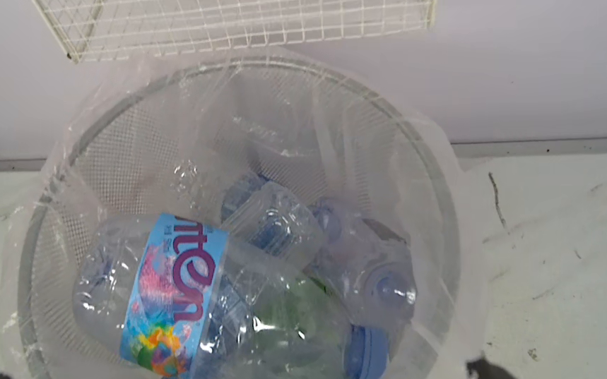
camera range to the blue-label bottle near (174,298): 293mm
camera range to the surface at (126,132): 353mm
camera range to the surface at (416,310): 257mm
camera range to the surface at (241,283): 304mm
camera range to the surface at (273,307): 304mm
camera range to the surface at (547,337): 527mm
